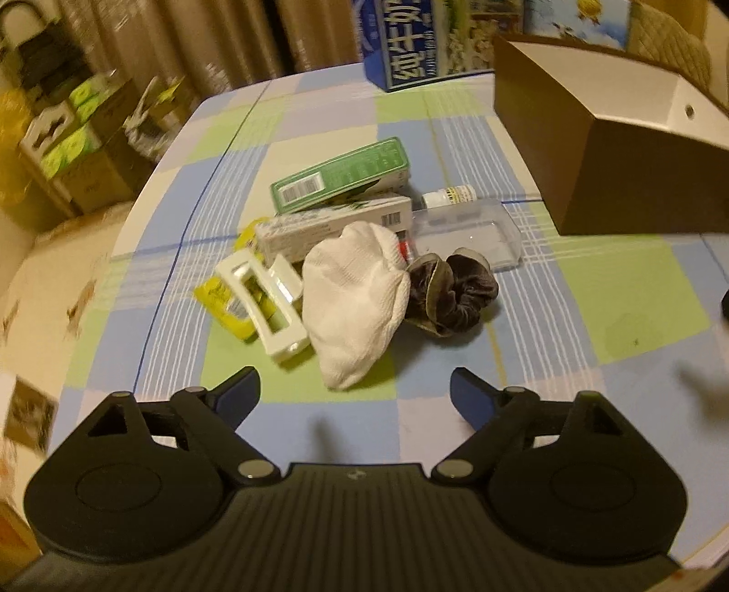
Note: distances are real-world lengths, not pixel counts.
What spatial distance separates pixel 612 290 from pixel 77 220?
1.579 m

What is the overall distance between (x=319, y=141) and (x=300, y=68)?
1234 millimetres

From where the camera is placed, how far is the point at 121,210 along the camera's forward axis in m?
0.962

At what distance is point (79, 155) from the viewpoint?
0.767 m

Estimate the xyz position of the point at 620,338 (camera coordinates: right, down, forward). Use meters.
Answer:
(0.200, 0.037, 0.199)

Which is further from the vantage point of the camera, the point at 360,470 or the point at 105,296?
the point at 105,296

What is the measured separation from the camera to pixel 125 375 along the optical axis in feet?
0.829

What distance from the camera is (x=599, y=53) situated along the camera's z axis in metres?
0.286

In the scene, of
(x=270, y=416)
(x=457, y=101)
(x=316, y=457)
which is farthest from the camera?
(x=457, y=101)

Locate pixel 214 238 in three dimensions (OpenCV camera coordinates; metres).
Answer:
(-0.150, -0.054, 0.336)

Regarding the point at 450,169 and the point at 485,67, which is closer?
the point at 450,169

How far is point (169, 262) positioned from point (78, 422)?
199 mm

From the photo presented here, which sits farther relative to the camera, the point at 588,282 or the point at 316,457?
the point at 588,282

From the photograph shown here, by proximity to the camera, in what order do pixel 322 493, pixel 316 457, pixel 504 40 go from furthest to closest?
pixel 504 40, pixel 316 457, pixel 322 493

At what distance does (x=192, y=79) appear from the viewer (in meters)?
1.331

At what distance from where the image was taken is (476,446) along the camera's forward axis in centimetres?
6.8

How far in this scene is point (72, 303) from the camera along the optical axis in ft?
2.484

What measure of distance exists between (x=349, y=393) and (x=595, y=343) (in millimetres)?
182

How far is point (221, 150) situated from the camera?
17.62 inches

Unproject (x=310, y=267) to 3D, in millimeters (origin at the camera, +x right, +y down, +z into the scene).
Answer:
(-30, -15, 221)

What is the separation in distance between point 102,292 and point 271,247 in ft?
0.851

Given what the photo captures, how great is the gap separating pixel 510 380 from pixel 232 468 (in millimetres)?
192

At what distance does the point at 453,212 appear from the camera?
0.286 m
